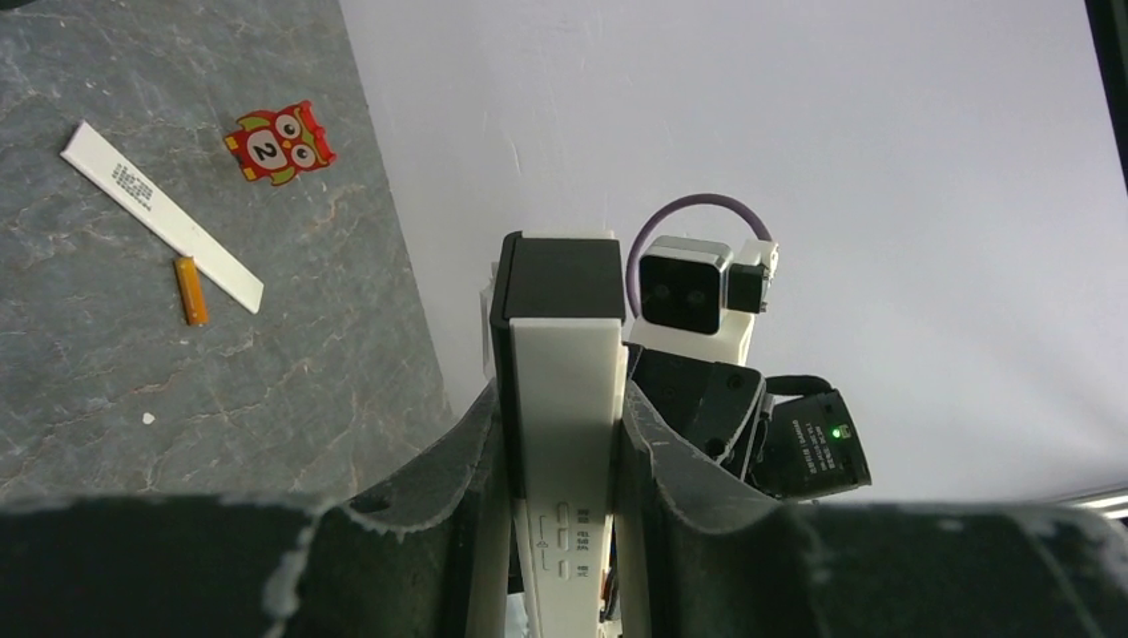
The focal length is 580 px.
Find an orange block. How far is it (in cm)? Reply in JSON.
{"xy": [185, 265], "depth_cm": 35.3}
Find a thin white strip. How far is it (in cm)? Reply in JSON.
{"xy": [92, 153], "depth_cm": 30.8}
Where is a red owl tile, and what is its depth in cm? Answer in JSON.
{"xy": [280, 146], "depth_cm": 43.6}
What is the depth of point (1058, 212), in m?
0.746
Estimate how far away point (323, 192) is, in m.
0.570
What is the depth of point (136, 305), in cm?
31.9
